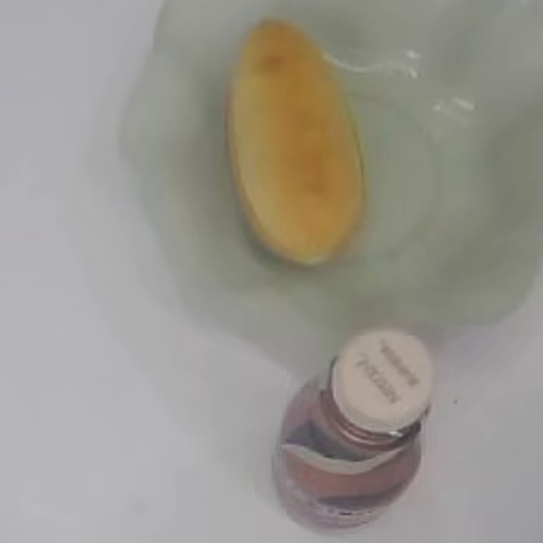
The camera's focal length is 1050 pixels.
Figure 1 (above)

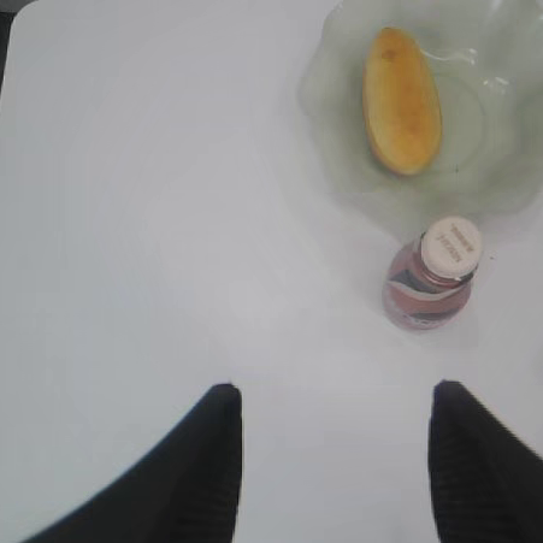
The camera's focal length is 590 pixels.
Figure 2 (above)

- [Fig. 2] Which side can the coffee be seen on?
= right
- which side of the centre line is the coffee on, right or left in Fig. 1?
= right
